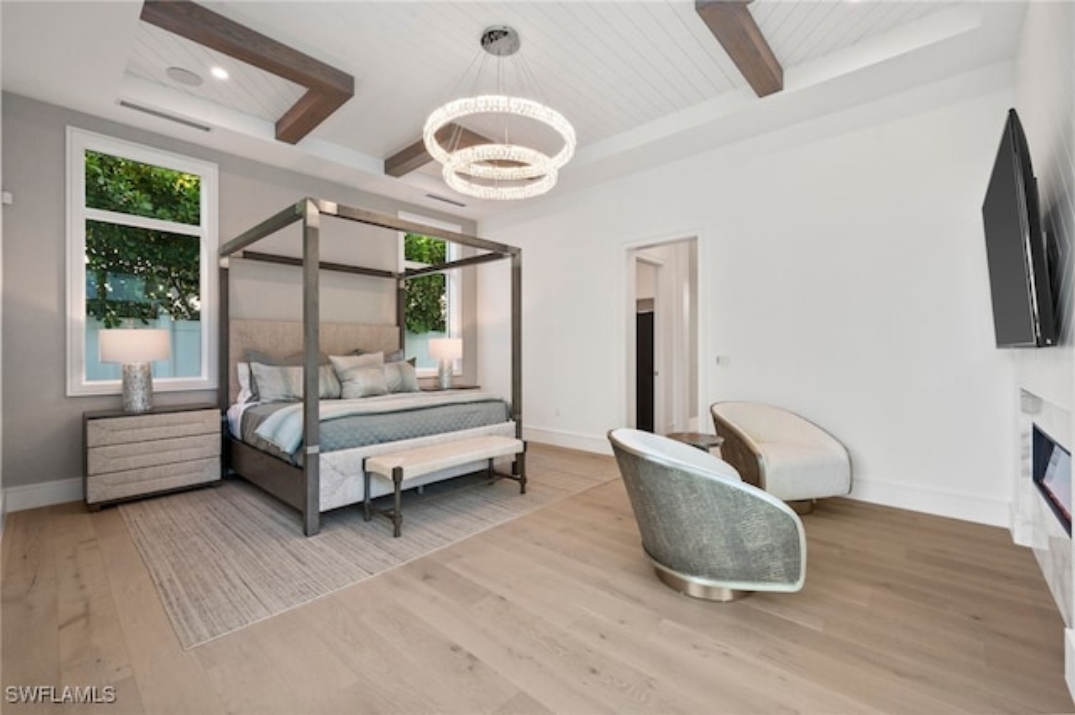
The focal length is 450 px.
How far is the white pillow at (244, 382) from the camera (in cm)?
420.7
